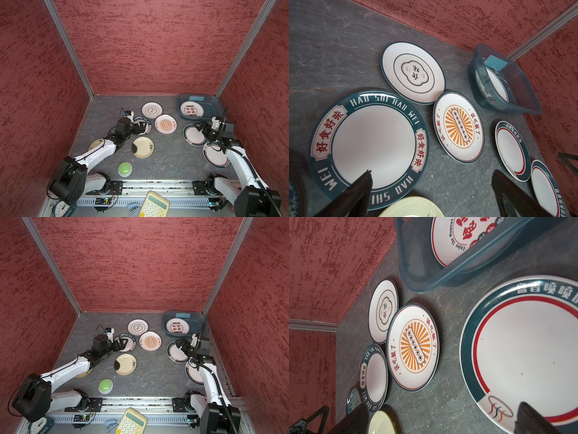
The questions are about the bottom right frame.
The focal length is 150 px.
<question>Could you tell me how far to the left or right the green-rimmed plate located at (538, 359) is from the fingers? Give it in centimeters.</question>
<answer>right by 12</answer>
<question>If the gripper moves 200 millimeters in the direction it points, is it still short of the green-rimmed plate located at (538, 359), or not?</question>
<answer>no</answer>
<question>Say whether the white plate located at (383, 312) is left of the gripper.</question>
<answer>yes</answer>
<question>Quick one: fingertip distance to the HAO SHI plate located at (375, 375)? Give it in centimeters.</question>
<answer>43</answer>
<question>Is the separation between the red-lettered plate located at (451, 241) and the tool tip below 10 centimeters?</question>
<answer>no</answer>
